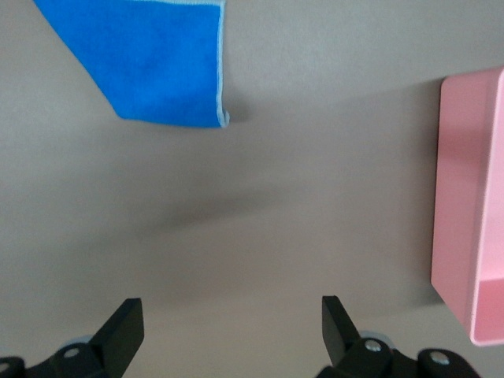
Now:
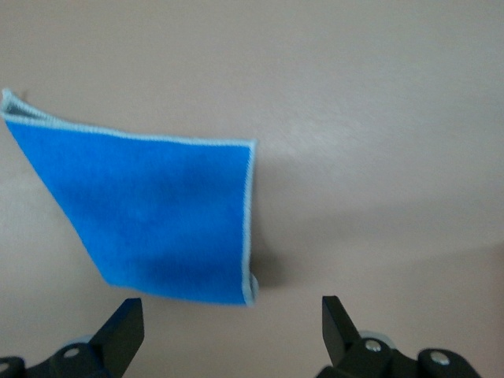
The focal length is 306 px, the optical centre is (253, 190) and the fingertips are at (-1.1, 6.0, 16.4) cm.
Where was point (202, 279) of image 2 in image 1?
[188, 109]
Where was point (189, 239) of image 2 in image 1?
[177, 79]
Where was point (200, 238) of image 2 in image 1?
[185, 78]
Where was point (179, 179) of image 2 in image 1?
[167, 32]
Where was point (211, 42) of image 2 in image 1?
out of view
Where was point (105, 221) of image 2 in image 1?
[113, 65]
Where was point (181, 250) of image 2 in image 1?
[172, 87]
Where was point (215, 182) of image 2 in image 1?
[194, 34]
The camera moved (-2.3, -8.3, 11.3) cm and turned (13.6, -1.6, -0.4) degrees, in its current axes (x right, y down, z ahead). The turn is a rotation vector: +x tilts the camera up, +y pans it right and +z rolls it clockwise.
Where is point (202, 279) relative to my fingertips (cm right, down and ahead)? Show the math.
Match in image 1: (188, 109)
Lens distortion: small
Without the rotation = (188, 109) rotated by (-13.6, 1.6, 0.4) degrees = (199, 183)
Shift in y = 183 - 279 = -96 px
Pixels from centre = 183 - 190 = -7 px
Depth = (focal length * move down - pixels from centre * move ahead) / shift = (306 * (-8.3) - (-7) * 11.3) / (-96) = (-2539.8 - (-79.1)) / (-96) = -2460.7 / (-96) = 25.6 cm
Right of the camera = (x - centre x) * depth / focal length = (202 - 253) * 25.6 / 306 = -4.3 cm
Down from the camera = (y - centre y) * depth / focal length = (279 - 190) * 25.6 / 306 = 7.4 cm
From the fingertips = (right, down, depth) - fingertips = (-4.3, 7.4, 25.6) - (-1.1, 6.0, 16.4) = (-3.2, 1.4, 9.2) cm
Between the fingers? no
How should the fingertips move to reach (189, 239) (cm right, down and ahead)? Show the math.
Match in image 1: (177, 79)
Lens distortion: small
Without the rotation = (177, 79) rotated by (-13.6, 1.6, 0.4) degrees = (190, 156)
Shift in y = 156 - 239 = -83 px
Pixels from centre = 156 - 190 = -34 px
Depth = (focal length * move down - pixels from centre * move ahead) / shift = (306 * (-8.3) - (-34) * 11.3) / (-83) = (-2539.8 - (-384.2)) / (-83) = -2155.6 / (-83) = 26.0 cm
Right of the camera = (x - centre x) * depth / focal length = (189 - 253) * 26.0 / 306 = -5.4 cm
Down from the camera = (y - centre y) * depth / focal length = (239 - 190) * 26.0 / 306 = 4.2 cm
From the fingertips = (right, down, depth) - fingertips = (-5.4, 4.2, 26.0) - (-1.1, 6.0, 16.4) = (-4.3, -1.8, 9.6) cm
Between the fingers? no
